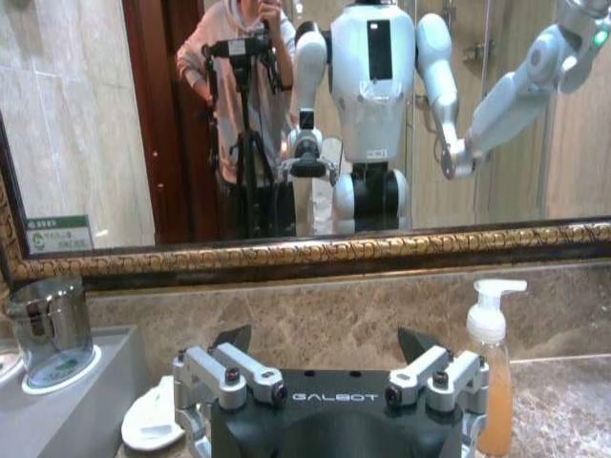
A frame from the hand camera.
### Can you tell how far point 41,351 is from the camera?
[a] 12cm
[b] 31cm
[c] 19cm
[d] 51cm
b

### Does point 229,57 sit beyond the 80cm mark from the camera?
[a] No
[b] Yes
b

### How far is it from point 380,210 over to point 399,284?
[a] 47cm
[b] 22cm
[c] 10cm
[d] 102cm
a

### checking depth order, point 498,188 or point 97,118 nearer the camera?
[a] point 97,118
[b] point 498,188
a

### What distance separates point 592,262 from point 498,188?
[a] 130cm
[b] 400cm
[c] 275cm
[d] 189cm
d

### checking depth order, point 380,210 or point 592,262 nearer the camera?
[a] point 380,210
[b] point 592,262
b

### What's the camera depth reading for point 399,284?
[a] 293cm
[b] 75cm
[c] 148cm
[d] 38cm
d

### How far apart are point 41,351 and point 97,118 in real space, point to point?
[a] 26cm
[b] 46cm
b

